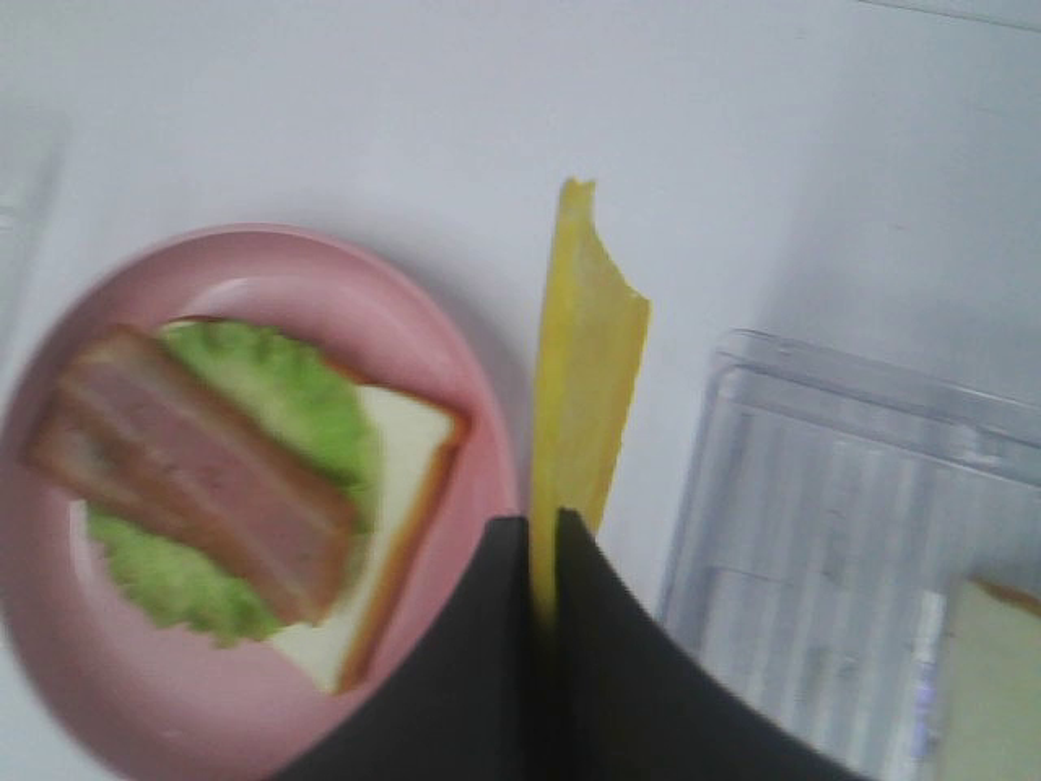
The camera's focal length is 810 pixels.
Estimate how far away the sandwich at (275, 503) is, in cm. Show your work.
True size ≈ 15.0 cm
Edge pixels: (48, 405), (409, 561)
Apparent size = √((409 - 48)² + (561 - 405)²) = 393 px
Depth = focal length · true size / apparent size = 810 · 15.0 / 393 = 30.9 cm
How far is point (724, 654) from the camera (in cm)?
28.1
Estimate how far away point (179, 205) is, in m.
0.343
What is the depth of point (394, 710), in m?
0.071
